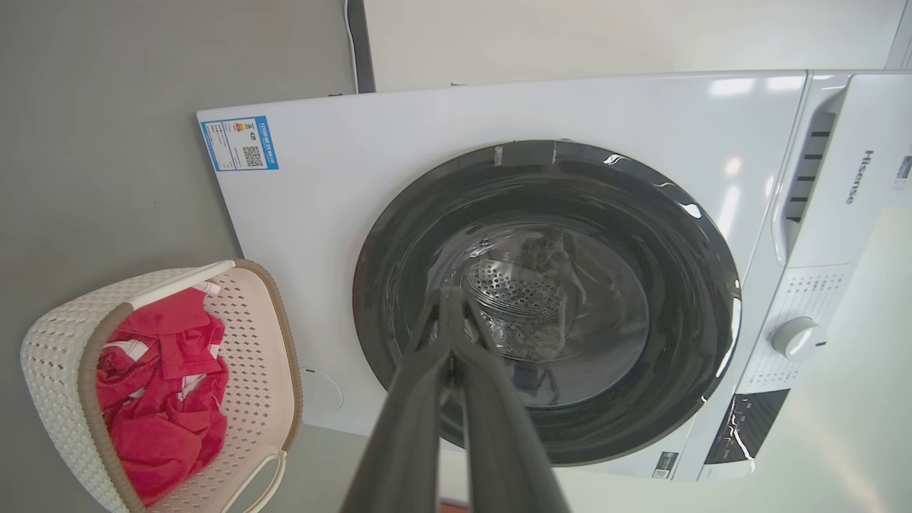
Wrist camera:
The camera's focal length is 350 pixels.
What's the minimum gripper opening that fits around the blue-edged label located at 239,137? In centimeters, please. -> It measures about 7.2 cm.
